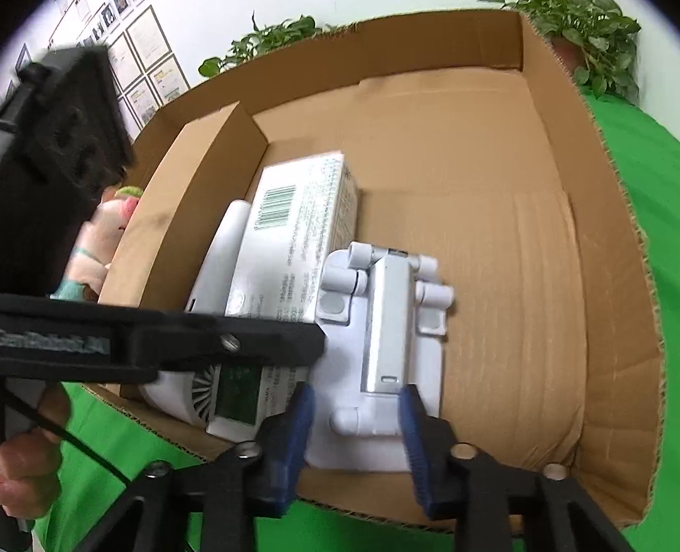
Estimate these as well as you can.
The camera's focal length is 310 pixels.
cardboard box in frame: 1
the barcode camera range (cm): 20.6
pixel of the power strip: no power strip in view
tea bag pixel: no tea bag in view
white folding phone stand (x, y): [382, 342]
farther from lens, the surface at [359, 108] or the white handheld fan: surface at [359, 108]
